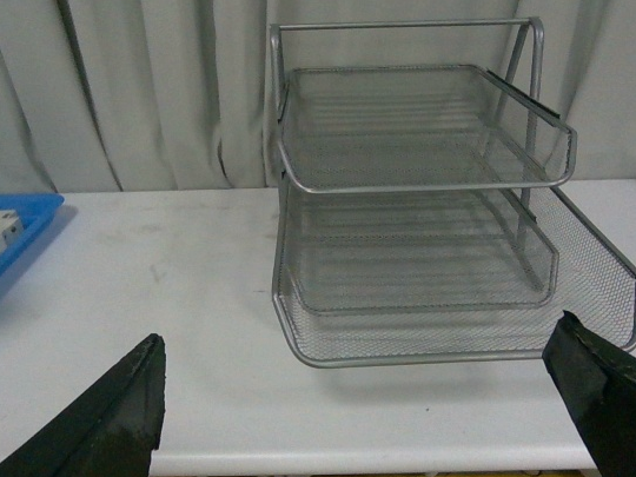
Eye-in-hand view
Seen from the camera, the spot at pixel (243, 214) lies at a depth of 69 cm.
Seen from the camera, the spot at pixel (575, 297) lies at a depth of 38 cm.
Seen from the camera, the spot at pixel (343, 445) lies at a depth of 37 cm.
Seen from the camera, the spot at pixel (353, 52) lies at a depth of 66 cm.
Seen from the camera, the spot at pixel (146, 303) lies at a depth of 53 cm.
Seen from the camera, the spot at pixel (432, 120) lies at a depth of 71 cm.
